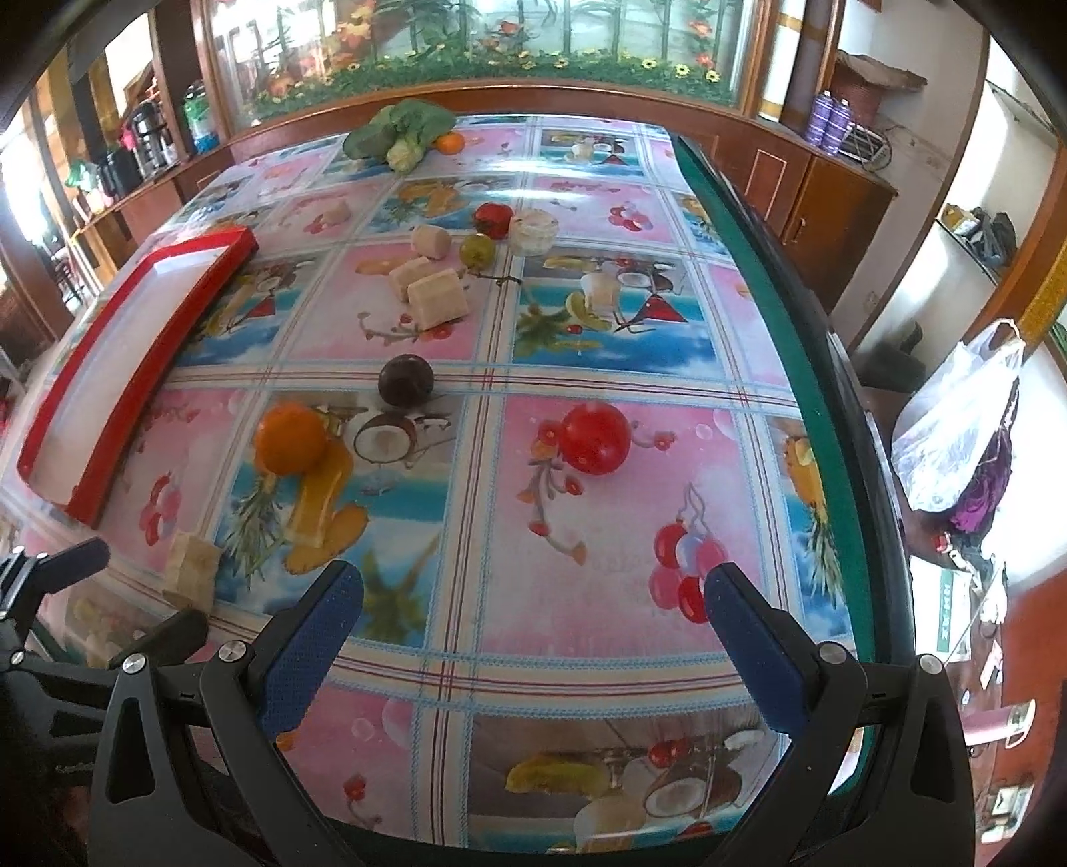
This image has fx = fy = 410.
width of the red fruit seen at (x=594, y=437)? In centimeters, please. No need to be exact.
about 3 centimeters
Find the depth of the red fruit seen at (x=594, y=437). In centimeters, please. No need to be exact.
about 17 centimeters
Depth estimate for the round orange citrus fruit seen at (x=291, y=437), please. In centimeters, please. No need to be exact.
about 17 centimeters
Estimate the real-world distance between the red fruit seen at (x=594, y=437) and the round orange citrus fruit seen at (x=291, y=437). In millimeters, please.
about 136 millimeters
